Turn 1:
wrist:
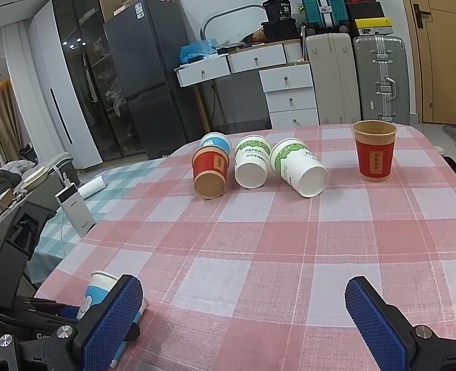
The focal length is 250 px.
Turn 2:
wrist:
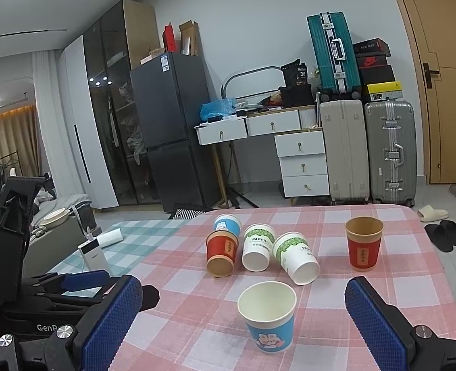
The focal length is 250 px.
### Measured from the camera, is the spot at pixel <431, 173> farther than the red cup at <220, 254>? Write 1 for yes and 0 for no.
1

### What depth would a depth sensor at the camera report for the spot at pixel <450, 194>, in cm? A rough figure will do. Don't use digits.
One hundred forty-nine centimetres

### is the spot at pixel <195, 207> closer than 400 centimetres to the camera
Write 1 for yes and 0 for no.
1

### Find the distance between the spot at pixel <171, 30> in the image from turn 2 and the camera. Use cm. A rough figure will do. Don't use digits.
Two hundred twenty-seven centimetres

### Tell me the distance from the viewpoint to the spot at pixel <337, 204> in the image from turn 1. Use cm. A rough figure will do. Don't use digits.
Thirty-two centimetres

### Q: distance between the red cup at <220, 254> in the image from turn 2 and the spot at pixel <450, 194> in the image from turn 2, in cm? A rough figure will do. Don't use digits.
Two hundred eighteen centimetres

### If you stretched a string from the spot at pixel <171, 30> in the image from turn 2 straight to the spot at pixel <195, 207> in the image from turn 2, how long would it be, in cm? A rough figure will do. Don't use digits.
One hundred ninety-three centimetres

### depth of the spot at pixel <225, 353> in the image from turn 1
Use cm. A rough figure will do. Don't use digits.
Eighteen centimetres

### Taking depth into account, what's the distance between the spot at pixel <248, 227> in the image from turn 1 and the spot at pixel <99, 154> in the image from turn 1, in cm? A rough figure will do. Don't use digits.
Three hundred three centimetres

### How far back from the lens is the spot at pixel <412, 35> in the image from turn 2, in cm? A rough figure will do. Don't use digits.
One hundred fifty centimetres

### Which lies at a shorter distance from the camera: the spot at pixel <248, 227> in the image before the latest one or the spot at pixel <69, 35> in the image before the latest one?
The spot at pixel <248, 227> in the image before the latest one

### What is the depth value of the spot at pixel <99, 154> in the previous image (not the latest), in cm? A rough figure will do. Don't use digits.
Two hundred eighty-two centimetres

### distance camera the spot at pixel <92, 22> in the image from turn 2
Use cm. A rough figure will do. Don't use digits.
Two hundred forty-one centimetres

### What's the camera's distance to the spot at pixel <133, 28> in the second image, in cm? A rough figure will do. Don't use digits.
Two hundred twenty-five centimetres

